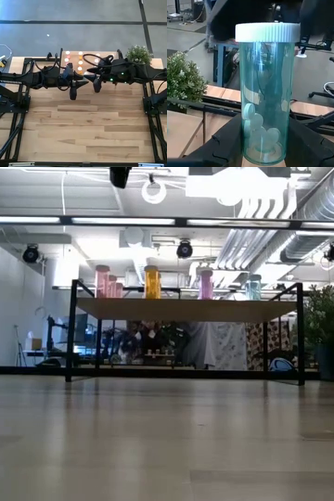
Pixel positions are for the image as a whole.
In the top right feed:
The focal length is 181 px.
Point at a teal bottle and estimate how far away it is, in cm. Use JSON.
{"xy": [266, 96], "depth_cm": 8.5}
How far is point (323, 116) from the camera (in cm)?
58.8
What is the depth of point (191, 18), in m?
5.436
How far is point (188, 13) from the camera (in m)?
5.538
